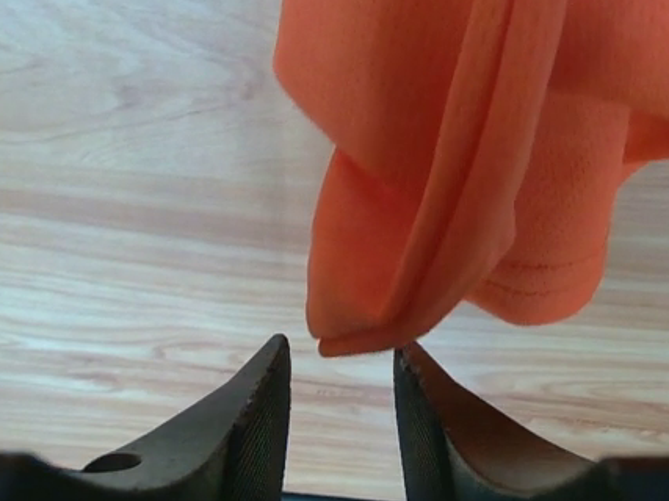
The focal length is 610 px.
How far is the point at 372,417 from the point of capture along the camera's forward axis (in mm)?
201

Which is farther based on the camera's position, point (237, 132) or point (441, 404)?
point (237, 132)

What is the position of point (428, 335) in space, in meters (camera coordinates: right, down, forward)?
(0.027, 0.025, 0.176)

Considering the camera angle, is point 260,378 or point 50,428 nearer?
point 260,378

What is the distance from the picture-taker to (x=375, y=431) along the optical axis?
20.6 centimetres

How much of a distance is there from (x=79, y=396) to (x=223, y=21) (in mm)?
142

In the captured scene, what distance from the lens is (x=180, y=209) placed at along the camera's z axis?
0.156 m

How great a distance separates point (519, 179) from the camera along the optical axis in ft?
0.288

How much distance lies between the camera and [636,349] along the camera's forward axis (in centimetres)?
17.3

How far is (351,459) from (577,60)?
16.7 centimetres

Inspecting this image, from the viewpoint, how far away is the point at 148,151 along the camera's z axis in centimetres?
14.6

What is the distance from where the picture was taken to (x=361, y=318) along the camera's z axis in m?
0.106

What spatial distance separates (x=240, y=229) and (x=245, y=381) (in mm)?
54

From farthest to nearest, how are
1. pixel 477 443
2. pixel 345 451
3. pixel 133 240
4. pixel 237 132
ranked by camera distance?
pixel 345 451 → pixel 133 240 → pixel 237 132 → pixel 477 443

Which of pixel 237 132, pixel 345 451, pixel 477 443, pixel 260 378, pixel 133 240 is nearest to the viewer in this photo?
pixel 477 443

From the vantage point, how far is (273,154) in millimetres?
144

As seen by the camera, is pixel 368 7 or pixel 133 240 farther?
pixel 133 240

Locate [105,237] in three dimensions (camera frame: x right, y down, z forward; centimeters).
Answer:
(-6.1, -0.3, 16.3)

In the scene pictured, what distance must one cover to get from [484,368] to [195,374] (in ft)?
0.300

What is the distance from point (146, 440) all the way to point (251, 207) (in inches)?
3.03

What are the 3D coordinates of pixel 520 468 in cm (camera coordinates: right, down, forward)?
(2.2, 2.6, 7.1)

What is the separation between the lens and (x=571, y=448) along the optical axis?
0.203 m

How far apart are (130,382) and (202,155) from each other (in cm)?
9.3
